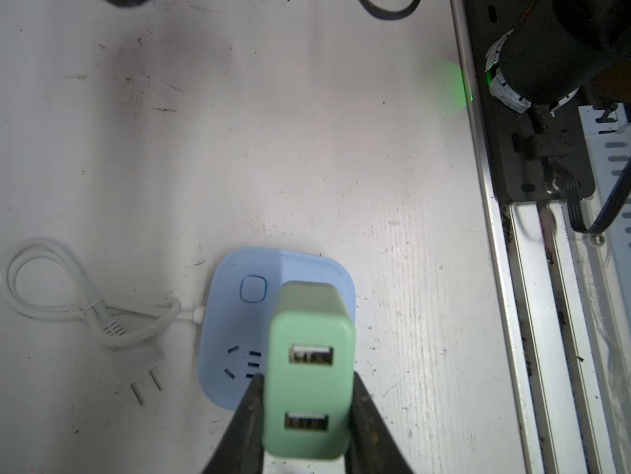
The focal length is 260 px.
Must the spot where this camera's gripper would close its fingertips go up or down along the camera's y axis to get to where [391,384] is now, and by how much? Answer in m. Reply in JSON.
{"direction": "down", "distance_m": 0.051}

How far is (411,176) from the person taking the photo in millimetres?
220

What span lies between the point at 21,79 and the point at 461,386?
43.2 cm

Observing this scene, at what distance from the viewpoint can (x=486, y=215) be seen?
220mm

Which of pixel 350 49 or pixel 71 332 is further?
pixel 350 49

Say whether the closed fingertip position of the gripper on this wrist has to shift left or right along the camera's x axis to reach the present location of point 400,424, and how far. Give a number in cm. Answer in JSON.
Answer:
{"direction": "right", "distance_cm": 6.5}

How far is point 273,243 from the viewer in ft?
0.686

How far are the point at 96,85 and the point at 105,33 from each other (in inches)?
1.90

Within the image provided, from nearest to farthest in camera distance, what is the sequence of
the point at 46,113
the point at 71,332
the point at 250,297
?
the point at 250,297 → the point at 71,332 → the point at 46,113

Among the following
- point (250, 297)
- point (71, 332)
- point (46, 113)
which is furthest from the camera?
point (46, 113)

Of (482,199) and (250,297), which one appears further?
(482,199)

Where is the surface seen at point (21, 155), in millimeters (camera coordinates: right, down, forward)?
(-247, -64, 211)

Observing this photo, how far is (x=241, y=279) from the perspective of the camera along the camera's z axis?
6.87 inches

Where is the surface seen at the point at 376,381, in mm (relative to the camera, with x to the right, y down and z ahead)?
(44, 98, 199)

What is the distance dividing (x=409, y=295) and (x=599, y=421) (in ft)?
0.504

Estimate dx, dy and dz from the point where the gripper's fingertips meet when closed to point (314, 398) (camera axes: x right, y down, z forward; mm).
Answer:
(5, -7, -20)

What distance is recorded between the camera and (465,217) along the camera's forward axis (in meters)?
0.218

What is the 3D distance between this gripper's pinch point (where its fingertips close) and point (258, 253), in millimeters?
98

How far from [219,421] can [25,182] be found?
9.39 inches

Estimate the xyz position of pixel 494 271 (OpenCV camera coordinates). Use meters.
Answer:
(0.139, 0.025, 0.215)

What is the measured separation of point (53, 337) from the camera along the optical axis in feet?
0.635

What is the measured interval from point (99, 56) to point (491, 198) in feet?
1.165

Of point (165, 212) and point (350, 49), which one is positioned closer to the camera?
point (165, 212)

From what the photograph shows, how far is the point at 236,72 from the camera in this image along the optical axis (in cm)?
22.7

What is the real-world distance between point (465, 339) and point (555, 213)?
0.121 metres

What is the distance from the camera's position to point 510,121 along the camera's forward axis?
0.717 ft

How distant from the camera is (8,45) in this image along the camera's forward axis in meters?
0.223
